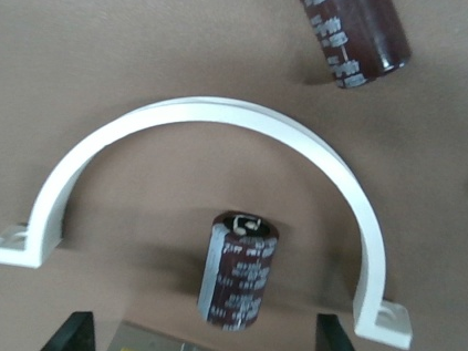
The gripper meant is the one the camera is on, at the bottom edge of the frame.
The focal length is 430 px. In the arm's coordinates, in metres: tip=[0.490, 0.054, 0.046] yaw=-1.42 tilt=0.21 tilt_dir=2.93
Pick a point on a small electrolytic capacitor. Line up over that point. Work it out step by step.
Small electrolytic capacitor: at (239, 269)
Spot straight below the gripper: (212, 303)
Offset right in the picture ≈ 0.013 m
Offset up in the picture ≈ 0.018 m
Picture right, in the arm's axes = (cos(yaw), sin(yaw)) = (cos(-1.42), sin(-1.42)) = (0.150, -0.989)
Picture up, in the arm's axes = (-sin(yaw), cos(yaw)) = (0.989, 0.150)
Move = offset right × picture right + offset up × picture up = 0.013 × (0.150, -0.989) + 0.018 × (0.989, 0.150) = (0.020, -0.010) m
Goal = tip + move = (0.490, 0.054) + (0.020, -0.010) = (0.510, 0.044) m
Length of the move = √(0.020² + (-0.010)²) = 0.022 m
Lined up before the move (within 0.02 m)? 0.022 ≥ 0.02, so no
